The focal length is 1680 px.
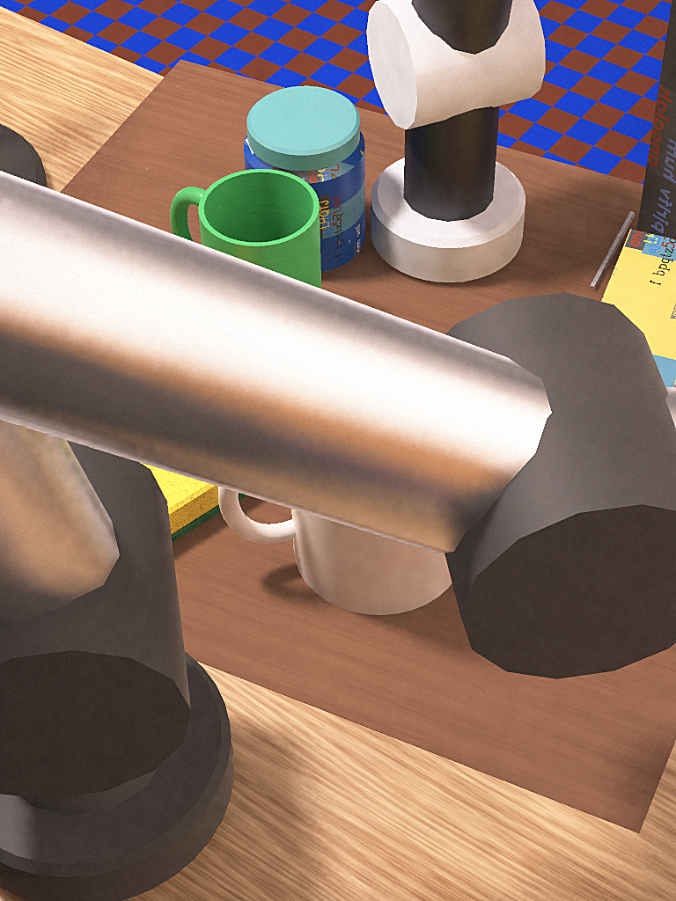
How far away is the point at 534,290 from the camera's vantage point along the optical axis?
1.01m

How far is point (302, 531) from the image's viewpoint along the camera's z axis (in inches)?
32.96

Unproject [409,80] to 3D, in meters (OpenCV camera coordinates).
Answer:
(0.039, -0.202, 0.917)

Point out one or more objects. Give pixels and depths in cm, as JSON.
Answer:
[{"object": "jar", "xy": [318, 157], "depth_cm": 95.8}]

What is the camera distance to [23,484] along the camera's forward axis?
0.59 meters

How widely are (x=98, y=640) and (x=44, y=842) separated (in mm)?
143

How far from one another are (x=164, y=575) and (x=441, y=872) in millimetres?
194

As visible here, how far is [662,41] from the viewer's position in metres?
2.47

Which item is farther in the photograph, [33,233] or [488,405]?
[488,405]

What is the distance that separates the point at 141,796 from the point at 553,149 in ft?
5.59

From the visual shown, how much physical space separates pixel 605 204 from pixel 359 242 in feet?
0.54

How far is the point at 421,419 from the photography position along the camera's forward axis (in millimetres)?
582

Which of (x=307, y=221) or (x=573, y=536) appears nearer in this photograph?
(x=573, y=536)

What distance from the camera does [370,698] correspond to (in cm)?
81.7

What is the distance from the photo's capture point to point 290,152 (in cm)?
95.6

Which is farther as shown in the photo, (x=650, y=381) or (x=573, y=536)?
(x=650, y=381)

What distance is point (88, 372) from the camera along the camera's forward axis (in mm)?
537

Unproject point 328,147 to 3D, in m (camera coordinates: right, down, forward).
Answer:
(-0.005, -0.172, 0.958)
